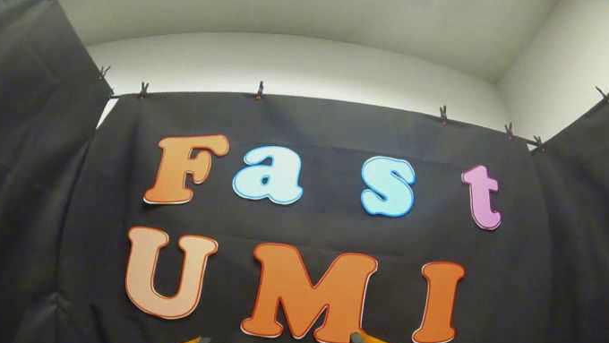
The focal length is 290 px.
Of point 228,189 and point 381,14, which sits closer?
point 228,189

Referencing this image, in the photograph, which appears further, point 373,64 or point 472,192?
point 373,64

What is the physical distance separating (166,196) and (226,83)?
1.304m

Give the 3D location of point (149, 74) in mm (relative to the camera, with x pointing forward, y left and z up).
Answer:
(1875, 1180, 915)

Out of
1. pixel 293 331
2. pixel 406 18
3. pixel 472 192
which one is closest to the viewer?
pixel 293 331

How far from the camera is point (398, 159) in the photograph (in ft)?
2.969

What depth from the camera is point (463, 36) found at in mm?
1828

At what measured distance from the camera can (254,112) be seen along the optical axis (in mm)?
1045

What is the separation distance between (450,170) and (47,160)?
1322 millimetres

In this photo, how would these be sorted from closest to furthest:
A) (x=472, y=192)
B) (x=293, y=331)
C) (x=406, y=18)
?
1. (x=293, y=331)
2. (x=472, y=192)
3. (x=406, y=18)

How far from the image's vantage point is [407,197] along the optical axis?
0.819m

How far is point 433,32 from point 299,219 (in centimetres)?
218.2

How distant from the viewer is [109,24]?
6.346 feet

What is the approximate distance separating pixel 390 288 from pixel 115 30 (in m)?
3.211

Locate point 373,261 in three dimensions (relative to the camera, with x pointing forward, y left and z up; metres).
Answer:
(0.704, -0.191, -0.267)

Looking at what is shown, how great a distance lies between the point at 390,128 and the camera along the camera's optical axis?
1.007 metres

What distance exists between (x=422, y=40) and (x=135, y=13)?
8.321 feet

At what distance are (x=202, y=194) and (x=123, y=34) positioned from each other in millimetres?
2619

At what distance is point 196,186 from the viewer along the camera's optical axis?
835 mm

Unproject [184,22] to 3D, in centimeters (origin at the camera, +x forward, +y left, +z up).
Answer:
(209.4, 102.9, 160.1)

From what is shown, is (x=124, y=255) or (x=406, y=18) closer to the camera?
(x=124, y=255)

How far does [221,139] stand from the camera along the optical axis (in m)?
0.946

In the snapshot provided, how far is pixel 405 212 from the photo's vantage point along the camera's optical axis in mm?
790
